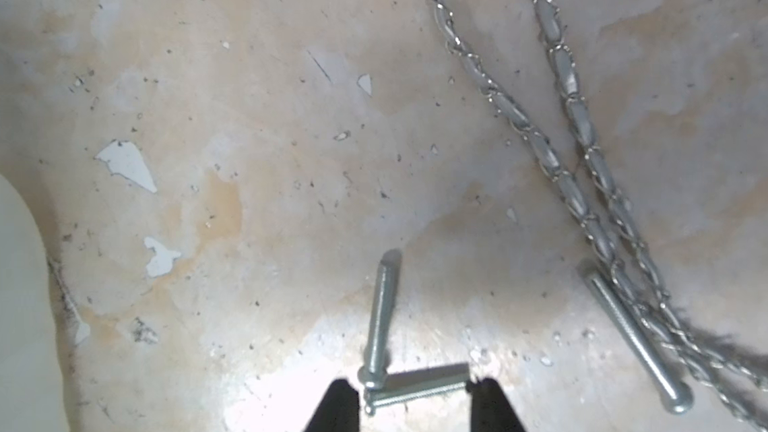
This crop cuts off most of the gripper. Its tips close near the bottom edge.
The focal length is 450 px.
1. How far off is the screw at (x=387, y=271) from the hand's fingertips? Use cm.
4.3 cm.
